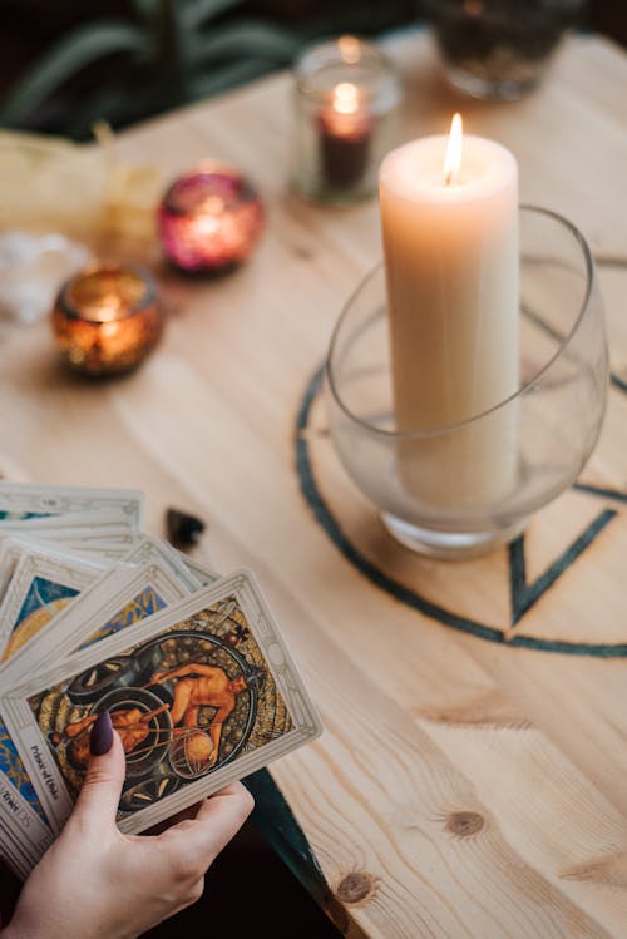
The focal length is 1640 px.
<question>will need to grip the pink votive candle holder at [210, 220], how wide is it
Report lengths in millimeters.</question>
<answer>About 70mm.</answer>
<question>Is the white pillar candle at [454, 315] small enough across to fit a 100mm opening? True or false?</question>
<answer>True.</answer>
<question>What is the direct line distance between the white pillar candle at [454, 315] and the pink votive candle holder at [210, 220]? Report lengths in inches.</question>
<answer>About 11.0in.</answer>
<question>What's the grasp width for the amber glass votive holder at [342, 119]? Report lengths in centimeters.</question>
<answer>About 6.7cm.</answer>
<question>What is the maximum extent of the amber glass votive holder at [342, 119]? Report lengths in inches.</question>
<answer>About 4.3in.</answer>
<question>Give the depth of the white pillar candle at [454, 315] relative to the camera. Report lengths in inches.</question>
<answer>About 30.6in.</answer>
